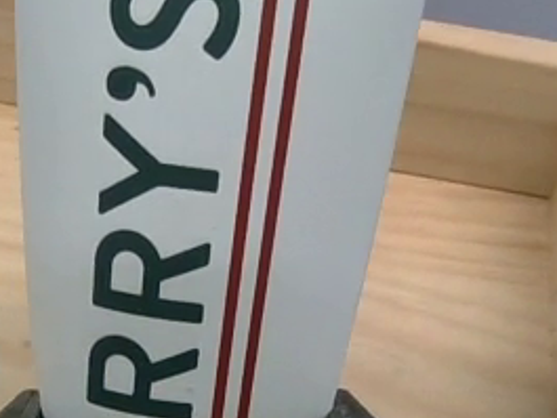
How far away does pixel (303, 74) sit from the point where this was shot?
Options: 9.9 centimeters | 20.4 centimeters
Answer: 9.9 centimeters
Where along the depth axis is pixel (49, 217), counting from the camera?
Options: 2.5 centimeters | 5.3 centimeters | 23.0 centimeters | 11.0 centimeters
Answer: 11.0 centimeters
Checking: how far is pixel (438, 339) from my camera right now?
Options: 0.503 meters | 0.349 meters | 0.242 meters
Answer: 0.242 meters
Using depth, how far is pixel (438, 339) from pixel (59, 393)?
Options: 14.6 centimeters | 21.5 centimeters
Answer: 14.6 centimeters
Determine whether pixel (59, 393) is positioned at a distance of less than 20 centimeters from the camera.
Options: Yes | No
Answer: Yes
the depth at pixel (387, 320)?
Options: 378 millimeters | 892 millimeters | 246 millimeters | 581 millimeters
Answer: 246 millimeters
